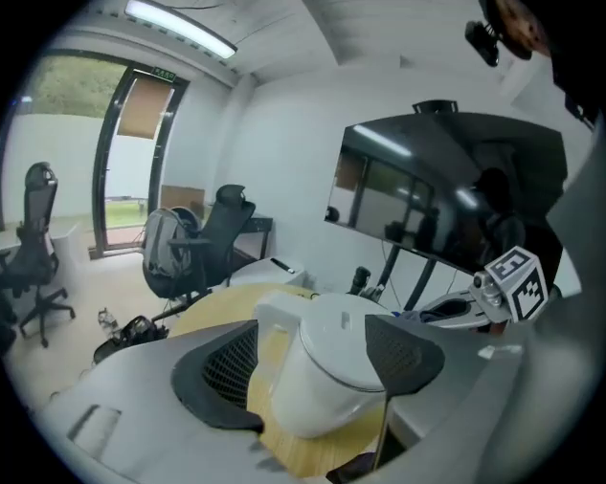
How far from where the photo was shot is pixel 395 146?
0.58m

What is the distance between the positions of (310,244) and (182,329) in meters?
1.12

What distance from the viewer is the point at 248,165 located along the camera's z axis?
63.18 inches

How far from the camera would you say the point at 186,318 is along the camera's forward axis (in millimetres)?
305

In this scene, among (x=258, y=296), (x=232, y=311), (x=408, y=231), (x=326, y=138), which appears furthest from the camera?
(x=326, y=138)

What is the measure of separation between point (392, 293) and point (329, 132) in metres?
1.42

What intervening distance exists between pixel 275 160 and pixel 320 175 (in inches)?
22.69

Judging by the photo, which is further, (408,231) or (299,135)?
(299,135)

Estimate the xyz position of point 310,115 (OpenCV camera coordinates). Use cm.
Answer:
(6.8, -125.3, 115.5)

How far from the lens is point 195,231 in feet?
2.50

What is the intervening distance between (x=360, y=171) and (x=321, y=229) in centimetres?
58.8

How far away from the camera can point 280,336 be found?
1.146 ft

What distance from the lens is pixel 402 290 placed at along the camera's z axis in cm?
88.0

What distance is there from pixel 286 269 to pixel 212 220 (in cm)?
75.1

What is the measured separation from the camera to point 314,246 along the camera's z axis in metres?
1.29

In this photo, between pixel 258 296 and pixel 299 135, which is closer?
pixel 258 296

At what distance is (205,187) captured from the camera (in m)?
1.81

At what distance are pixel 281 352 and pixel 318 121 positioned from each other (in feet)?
5.39

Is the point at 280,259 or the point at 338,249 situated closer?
the point at 338,249

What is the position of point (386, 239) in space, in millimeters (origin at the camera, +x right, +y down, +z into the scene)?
(417, -13, 662)

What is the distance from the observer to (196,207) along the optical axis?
1475 mm

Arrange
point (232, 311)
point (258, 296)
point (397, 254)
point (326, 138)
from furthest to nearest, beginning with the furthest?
point (326, 138)
point (397, 254)
point (258, 296)
point (232, 311)

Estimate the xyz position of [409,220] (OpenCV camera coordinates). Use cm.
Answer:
(48.6, -10.0, 56.8)
